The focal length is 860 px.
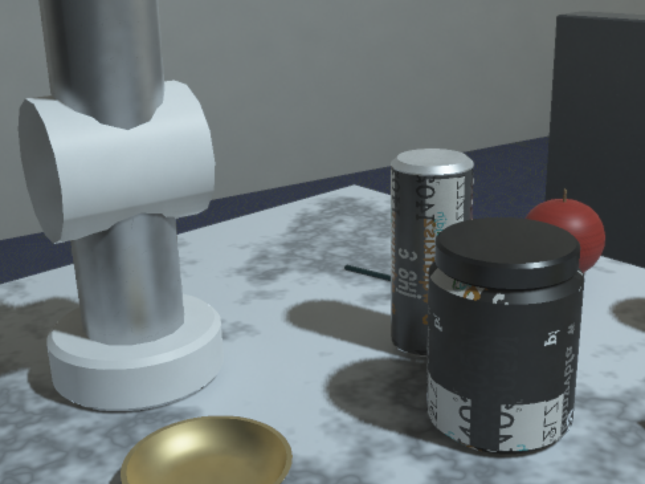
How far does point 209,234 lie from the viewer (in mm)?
829

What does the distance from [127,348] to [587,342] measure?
31.0 centimetres

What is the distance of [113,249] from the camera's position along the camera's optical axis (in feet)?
1.68

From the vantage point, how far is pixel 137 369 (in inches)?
20.24

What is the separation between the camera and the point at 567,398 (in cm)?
47.0

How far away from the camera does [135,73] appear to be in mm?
483

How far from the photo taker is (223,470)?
1.509 ft

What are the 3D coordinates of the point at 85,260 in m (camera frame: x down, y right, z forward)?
(0.011, -0.143, 0.521)

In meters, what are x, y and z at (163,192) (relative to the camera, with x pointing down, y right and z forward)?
(-0.029, -0.093, 0.506)

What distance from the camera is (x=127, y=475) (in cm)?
43.6

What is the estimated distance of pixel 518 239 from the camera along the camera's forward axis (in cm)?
46.6

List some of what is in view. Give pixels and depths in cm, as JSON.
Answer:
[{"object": "can", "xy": [416, 222], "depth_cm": 54.2}, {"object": "bowl", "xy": [207, 467], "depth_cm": 46.3}]
